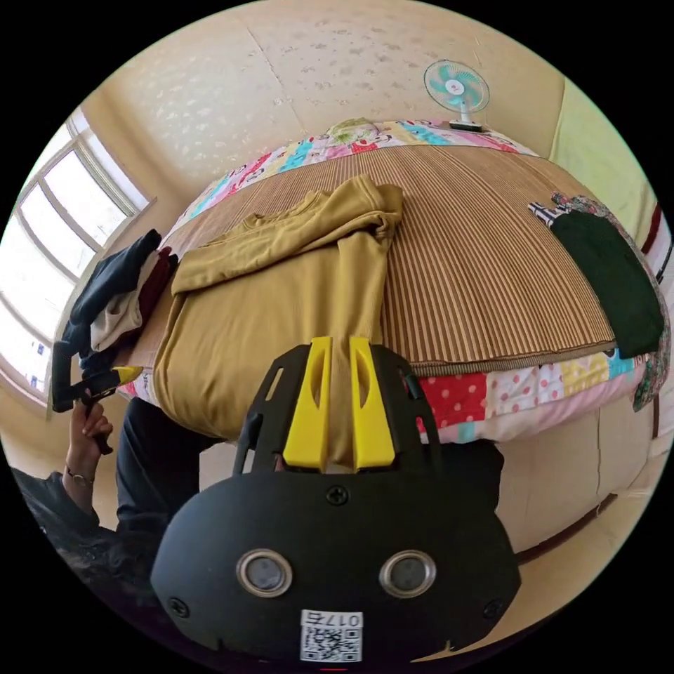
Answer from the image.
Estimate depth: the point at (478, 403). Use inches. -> 6.0
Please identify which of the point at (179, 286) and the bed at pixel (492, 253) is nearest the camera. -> bed at pixel (492, 253)
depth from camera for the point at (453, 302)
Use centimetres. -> 18.6
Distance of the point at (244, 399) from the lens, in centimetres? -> 20.6
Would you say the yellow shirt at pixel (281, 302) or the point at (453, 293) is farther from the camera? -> yellow shirt at pixel (281, 302)
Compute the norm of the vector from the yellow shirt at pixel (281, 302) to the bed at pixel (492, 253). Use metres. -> 0.294
